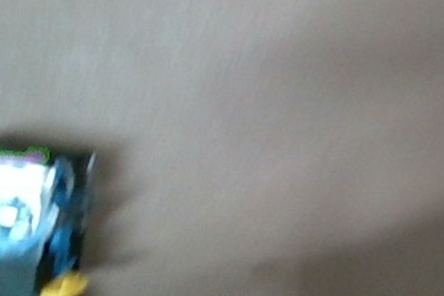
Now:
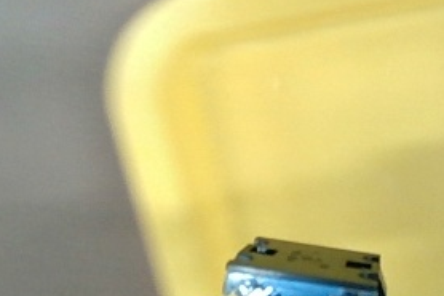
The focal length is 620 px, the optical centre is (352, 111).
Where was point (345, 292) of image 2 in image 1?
moved
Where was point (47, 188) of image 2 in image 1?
out of view
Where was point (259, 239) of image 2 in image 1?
moved
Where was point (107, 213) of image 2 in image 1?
out of view
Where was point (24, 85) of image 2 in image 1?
out of view
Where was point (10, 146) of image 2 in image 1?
out of view
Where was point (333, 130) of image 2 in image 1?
out of view
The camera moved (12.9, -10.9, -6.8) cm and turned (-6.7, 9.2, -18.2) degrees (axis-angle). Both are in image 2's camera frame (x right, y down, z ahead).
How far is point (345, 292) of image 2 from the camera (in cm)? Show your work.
Same point in image 1: it moved, so can't triangulate
Depth: about 12.6 cm
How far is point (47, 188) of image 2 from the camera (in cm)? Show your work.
Same point in image 1: out of view, so can't triangulate
Depth: about 23.8 cm
